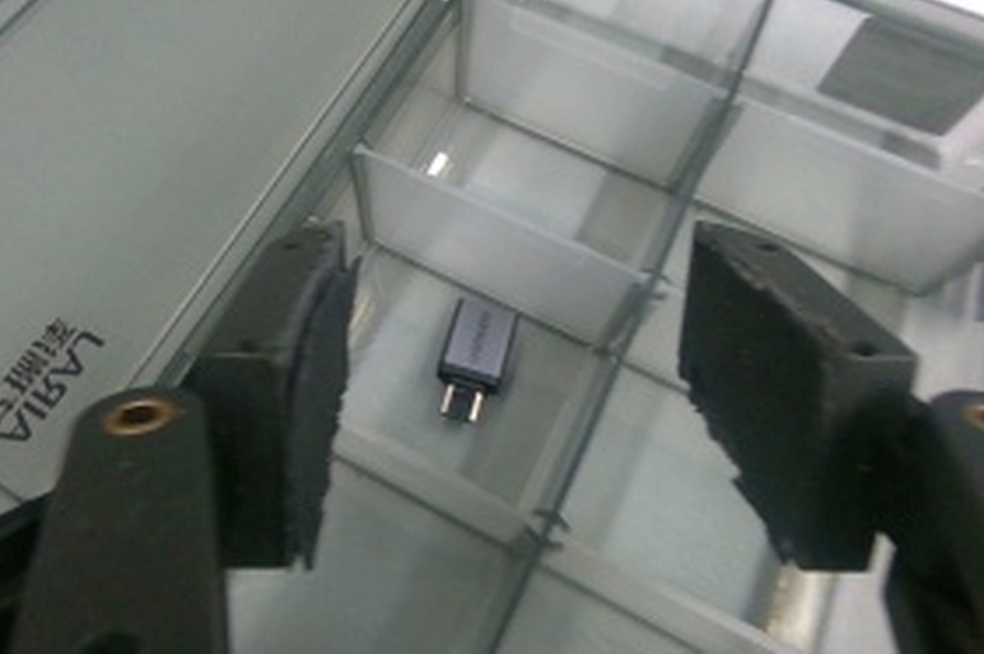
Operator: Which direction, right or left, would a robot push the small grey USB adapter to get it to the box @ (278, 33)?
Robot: left
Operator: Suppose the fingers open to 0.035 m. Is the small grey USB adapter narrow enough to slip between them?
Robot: yes
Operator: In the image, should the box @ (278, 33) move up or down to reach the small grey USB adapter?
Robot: down
